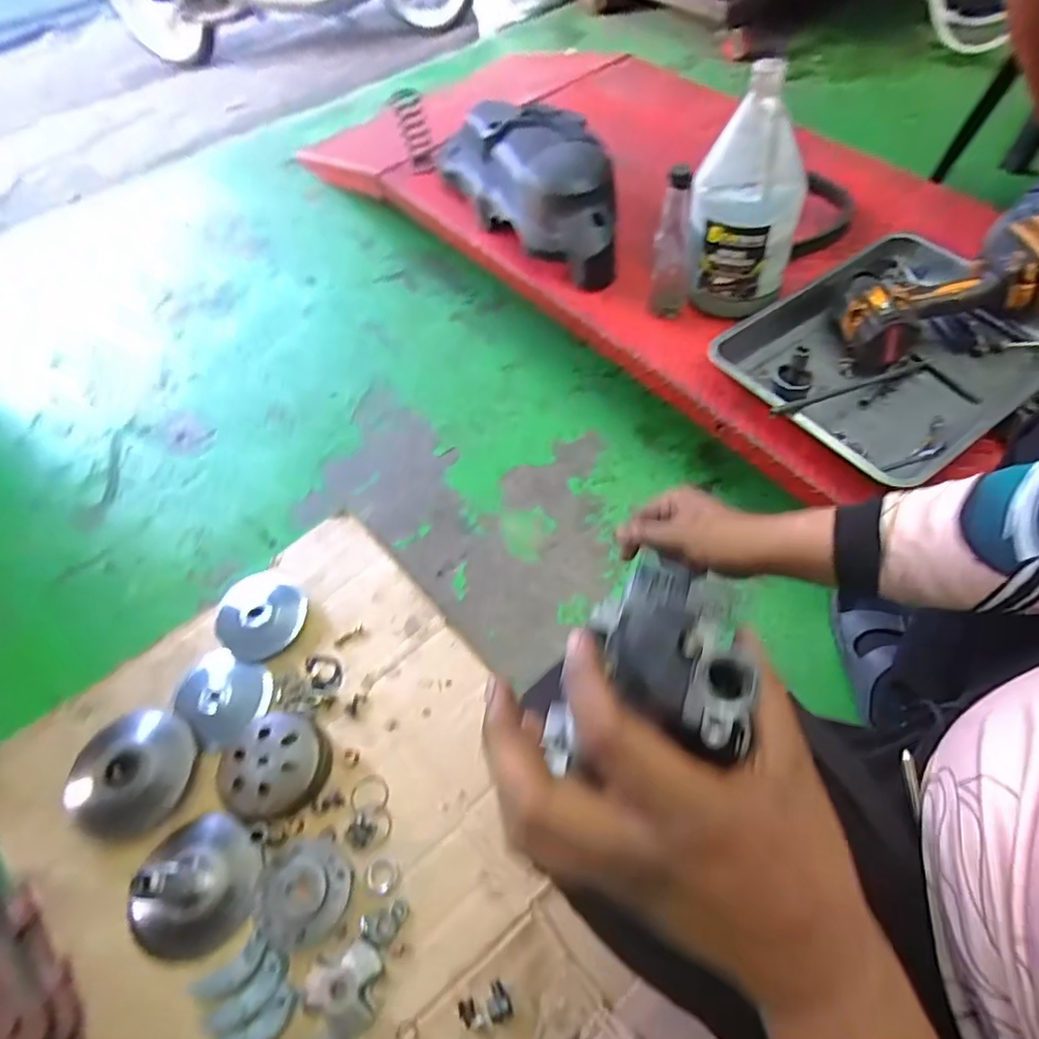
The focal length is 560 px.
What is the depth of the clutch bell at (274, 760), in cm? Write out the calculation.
Opposite edges: (218, 766), (331, 766)
True size ≈ 14.3 cm
Size in pixels = 331 - 218 = 113 px
Depth = focal length * true size / size in pixels = 560 * 14.3 / 113 = 70.9 cm
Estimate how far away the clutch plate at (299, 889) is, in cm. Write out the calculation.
Opposite edges: (300, 838), (300, 951)
True size ≈ 12.9 cm
Size in pixels = 951 - 838 = 113 px
Depth = focal length * true size / size in pixels = 560 * 12.9 / 113 = 63.9 cm
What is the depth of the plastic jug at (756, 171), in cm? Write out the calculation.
Opposite edges: (753, 65), (751, 314)
True size ≈ 35.3 cm
Size in pixels = sqrt((753 - 751)^2 + (314 - 65)^2) = 249 px
Depth = focal length * true size / size in pixels = 560 * 35.3 / 249 = 79.4 cm
